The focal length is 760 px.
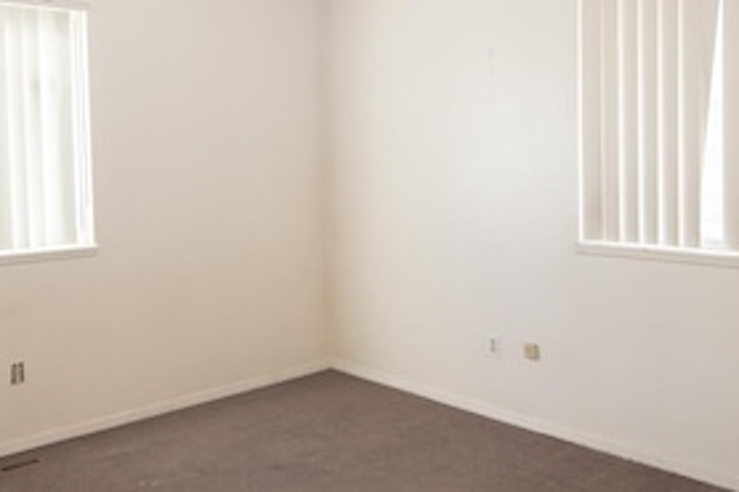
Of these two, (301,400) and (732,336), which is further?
(301,400)

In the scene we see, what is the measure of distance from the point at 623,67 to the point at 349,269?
2.05m

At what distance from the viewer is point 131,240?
12.9 feet

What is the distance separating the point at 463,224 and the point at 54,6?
245 cm

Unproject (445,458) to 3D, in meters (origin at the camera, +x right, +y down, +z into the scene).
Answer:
(0.31, 0.97, 3.69)

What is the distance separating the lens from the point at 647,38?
3.57 m

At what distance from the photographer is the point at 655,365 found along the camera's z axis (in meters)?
3.67

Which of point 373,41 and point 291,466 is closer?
point 291,466

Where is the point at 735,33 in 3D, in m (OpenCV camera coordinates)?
(1.45, -0.88, 3.33)

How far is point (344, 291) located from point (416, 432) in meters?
1.23

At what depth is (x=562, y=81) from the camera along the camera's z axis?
12.5ft

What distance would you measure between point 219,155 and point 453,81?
4.52ft

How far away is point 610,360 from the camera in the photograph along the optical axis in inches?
150

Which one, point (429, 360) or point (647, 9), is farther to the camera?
point (429, 360)

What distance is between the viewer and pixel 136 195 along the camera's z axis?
394cm

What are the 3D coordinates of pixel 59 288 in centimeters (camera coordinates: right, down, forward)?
(-158, 21, 366)

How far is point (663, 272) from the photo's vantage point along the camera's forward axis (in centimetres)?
361

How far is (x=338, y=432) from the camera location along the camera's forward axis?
3.97 m

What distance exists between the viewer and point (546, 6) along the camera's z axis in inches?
150

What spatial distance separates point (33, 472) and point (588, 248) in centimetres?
278

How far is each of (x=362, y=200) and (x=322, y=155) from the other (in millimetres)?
439
